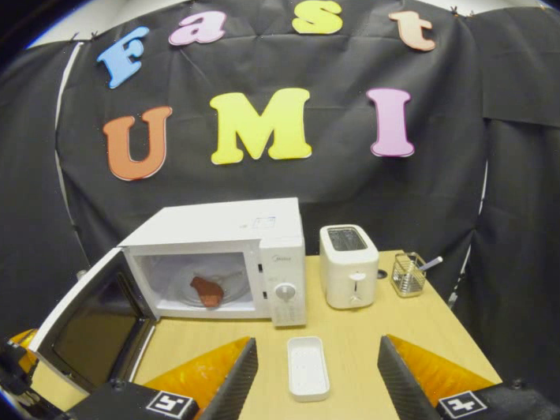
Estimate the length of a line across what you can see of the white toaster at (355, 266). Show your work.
True size ≈ 13.7 cm
Opposite edges: (321, 266), (377, 266)
Size in pixels = 377 - 321 = 56 px
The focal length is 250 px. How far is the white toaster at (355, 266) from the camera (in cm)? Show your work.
Distance from the camera = focal length * true size / size in pixels = 250 * 13.7 / 56 = 61.2 cm
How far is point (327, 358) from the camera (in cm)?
49.0
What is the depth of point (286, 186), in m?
0.913
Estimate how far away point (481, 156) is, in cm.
82.9
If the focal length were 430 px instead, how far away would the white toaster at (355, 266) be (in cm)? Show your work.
Distance from the camera = focal length * true size / size in pixels = 430 * 13.7 / 56 = 105.2 cm
